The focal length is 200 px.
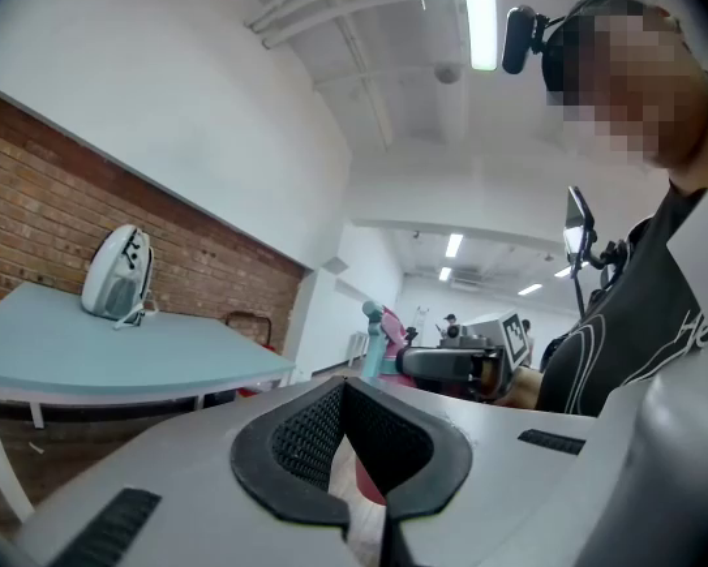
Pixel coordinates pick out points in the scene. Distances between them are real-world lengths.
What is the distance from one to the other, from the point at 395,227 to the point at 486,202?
1.00m

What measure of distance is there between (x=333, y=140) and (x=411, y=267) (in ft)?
15.85

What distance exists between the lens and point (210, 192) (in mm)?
933

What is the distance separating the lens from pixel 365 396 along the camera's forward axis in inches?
3.58

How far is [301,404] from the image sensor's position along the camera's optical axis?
0.247ft

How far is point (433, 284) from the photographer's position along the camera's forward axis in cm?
640.7

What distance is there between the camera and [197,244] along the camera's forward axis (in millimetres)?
1037

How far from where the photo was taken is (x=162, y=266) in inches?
33.37

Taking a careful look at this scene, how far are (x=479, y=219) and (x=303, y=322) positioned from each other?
2064mm

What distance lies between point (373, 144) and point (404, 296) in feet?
17.04

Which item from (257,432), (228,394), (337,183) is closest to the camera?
(257,432)

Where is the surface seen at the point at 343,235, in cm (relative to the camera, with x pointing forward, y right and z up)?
(212.7, -11.2, 53.3)

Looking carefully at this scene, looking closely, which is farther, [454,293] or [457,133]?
[454,293]

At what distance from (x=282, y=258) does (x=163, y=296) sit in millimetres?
1081

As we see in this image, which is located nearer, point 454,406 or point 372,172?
point 454,406

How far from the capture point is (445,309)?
20.050 feet

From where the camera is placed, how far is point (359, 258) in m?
3.15

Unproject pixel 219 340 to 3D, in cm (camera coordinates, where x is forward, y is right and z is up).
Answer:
(87.7, -69.8, -30.5)

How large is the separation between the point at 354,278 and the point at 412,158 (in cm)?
185.5

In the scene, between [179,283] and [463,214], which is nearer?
[179,283]

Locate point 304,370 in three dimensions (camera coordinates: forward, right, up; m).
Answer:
(2.114, -0.561, -1.013)

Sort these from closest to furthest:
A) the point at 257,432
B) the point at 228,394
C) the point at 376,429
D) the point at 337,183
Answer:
the point at 257,432 < the point at 376,429 < the point at 228,394 < the point at 337,183

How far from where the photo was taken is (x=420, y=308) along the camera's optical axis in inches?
251.11
